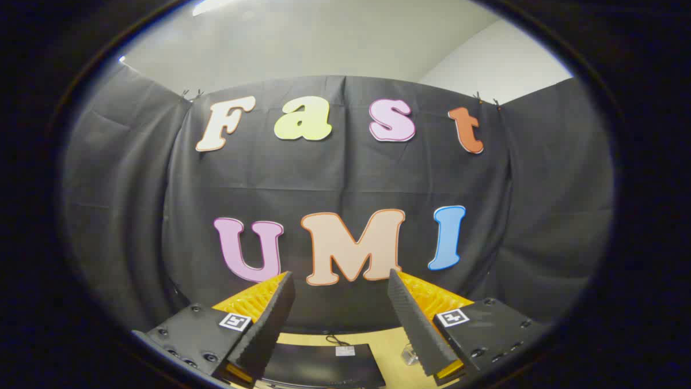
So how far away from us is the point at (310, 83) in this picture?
71 cm

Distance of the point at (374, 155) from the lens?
68 cm

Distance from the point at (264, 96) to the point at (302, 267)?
83 cm

